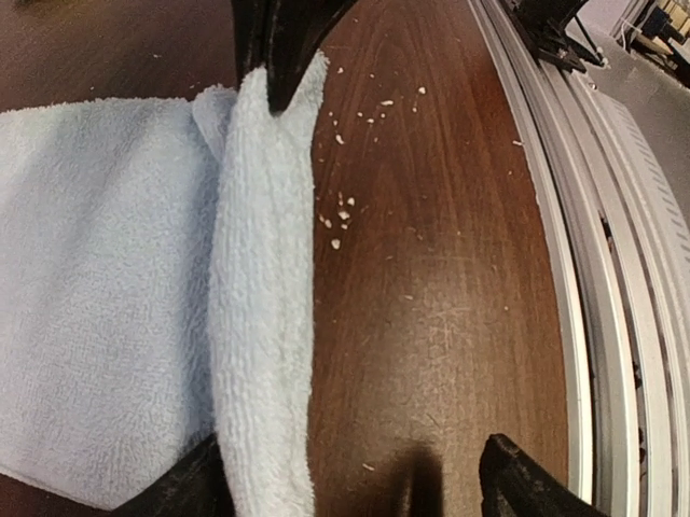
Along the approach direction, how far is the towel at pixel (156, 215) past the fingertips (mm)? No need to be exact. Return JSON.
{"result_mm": 56}

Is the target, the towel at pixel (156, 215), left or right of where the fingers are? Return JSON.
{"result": "left"}

